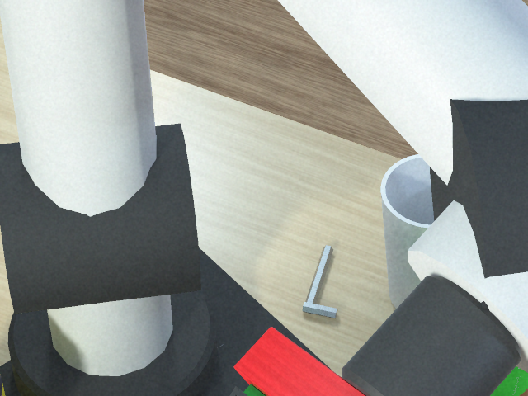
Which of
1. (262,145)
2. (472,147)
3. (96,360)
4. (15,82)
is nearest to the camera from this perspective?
(472,147)

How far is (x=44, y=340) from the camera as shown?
1.152m

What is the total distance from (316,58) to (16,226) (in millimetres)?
1292

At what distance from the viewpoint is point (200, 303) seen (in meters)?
1.171

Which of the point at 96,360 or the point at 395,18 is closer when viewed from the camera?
the point at 395,18

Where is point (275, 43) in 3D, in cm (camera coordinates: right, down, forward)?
(1.6, -20.1, 230.0)

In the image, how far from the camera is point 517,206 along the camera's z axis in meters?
0.713

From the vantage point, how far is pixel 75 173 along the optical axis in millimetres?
1008

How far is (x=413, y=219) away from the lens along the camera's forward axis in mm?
1197

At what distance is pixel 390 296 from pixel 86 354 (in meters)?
0.223

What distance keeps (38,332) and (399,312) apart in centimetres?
46.1

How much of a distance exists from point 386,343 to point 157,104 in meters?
0.638

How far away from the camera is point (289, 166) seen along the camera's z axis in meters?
1.301

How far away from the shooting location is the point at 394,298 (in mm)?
1203

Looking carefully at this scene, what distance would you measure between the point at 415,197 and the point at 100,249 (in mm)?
252

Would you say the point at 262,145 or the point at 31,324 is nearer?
the point at 31,324

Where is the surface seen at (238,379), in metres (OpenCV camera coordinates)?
(-0.017, 0.120, 1.172)

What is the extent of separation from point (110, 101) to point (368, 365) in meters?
0.307

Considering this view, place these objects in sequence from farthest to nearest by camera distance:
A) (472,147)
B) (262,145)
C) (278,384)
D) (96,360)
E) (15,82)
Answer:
(262,145), (96,360), (15,82), (278,384), (472,147)

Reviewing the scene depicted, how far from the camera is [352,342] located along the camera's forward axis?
1.192 m

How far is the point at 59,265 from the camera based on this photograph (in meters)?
1.030

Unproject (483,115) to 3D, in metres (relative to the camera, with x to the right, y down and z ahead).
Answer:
(0.091, -0.034, 0.731)

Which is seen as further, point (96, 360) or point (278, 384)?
point (96, 360)
